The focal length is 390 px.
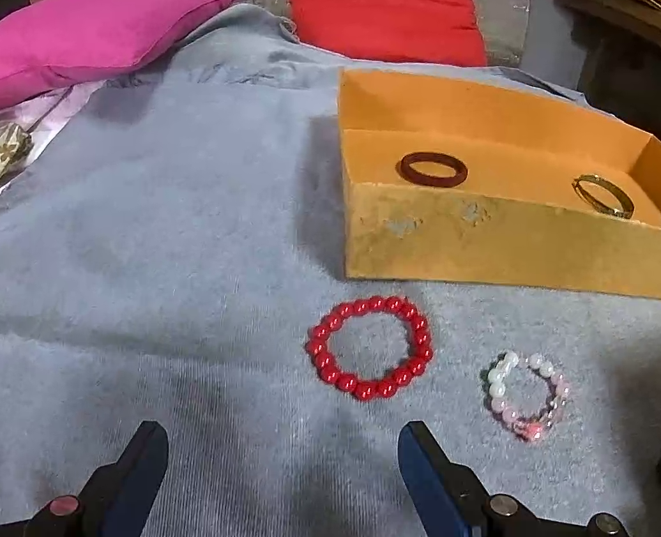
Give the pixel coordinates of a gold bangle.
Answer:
[603, 195]

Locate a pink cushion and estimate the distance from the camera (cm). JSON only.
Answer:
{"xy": [76, 34], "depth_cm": 30.5}

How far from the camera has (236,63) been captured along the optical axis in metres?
0.46

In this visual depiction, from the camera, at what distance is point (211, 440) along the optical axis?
153 millimetres

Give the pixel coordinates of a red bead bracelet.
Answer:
[370,348]

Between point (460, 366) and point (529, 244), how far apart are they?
0.251 ft

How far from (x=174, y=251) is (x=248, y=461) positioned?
5.89 inches

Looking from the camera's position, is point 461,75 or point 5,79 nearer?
point 5,79

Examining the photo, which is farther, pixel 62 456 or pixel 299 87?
pixel 299 87

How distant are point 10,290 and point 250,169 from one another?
212 mm

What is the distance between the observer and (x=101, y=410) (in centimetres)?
15.8

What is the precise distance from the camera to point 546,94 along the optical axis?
55.3 centimetres

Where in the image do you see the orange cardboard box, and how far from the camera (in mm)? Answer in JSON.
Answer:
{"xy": [536, 245], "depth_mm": 194}

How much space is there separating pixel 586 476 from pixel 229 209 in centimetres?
27.4

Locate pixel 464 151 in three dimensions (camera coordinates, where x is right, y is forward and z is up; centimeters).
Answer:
(12.3, 33.3, 10.8)

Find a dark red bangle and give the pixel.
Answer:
(434,170)

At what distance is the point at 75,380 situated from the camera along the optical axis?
0.552 ft

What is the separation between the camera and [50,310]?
20.3 centimetres

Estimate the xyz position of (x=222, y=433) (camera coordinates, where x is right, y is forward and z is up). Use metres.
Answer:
(-0.047, 0.156, -0.072)

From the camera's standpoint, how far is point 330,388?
17.5 centimetres

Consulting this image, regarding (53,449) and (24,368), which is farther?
(24,368)

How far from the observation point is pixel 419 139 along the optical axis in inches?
13.58
